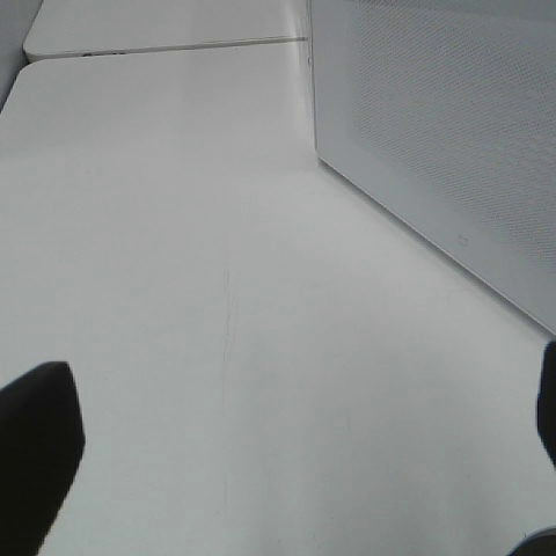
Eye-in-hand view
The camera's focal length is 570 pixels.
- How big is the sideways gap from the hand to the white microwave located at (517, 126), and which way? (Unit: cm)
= 12.4 to the right
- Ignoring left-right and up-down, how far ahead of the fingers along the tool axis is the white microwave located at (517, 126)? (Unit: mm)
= 241
